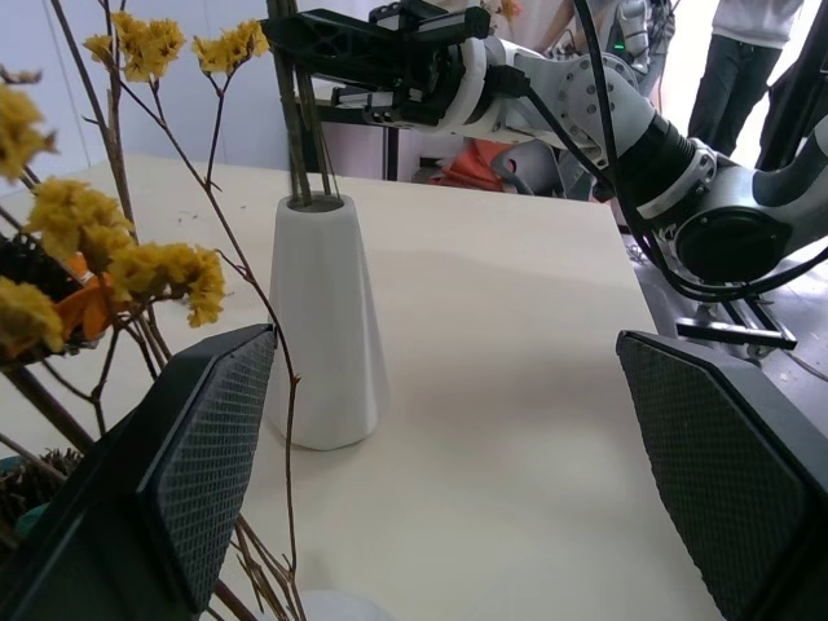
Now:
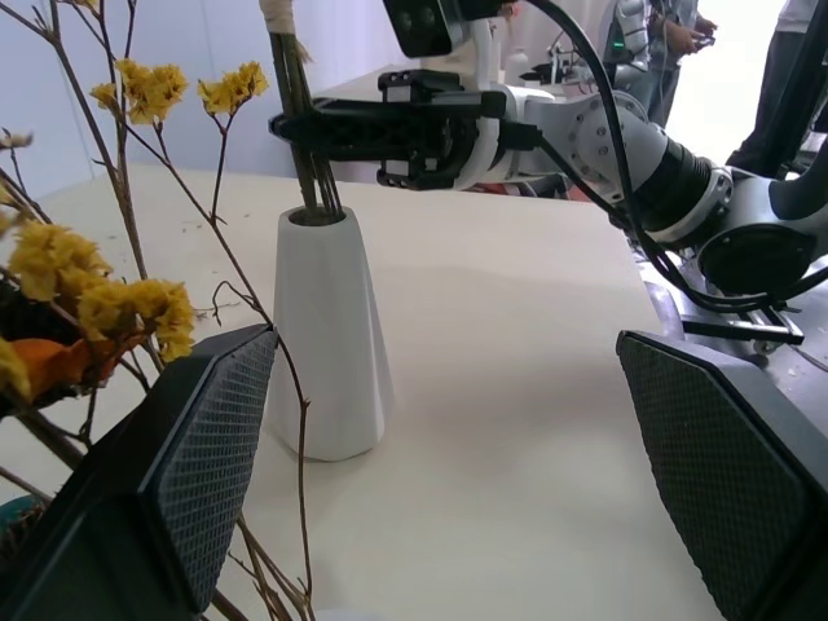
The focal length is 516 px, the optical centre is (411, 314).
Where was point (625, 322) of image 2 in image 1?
[622, 321]
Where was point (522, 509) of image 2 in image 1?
[513, 500]
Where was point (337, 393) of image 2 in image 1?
[330, 381]
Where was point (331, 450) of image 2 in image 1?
[323, 439]
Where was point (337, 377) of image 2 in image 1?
[330, 364]
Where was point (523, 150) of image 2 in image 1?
moved
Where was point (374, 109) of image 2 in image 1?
moved
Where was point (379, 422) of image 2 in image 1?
[372, 412]
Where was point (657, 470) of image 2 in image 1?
on the gripper
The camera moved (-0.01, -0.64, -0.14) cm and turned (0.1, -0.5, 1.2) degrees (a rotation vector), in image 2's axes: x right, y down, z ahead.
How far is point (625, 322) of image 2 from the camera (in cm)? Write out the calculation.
Same point in image 1: (622, 321)
Lens distortion: small
Without the rotation = (622, 321) rotated by (-0.1, 0.5, -1.2) degrees = (627, 317)
Shift in y = 317 - 322 = -5 px, too small to triangulate
Depth ~ 49.4 cm
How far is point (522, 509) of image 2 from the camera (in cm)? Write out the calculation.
Same point in image 1: (513, 500)
Lens distortion: small
Without the rotation = (513, 500) rotated by (-0.1, 0.5, -1.2) degrees = (522, 499)
Shift in y = 499 - 509 = -10 px
Pixels from centre = 499 - 314 = 185 px
Depth = (focal length * move down - pixels from centre * move ahead) / shift = (516 * (-0.64) - 185 * (-0.14)) / (-10) = (-330.24 - (-25.9)) / (-10) = -304.34 / (-10) = 30.4 cm
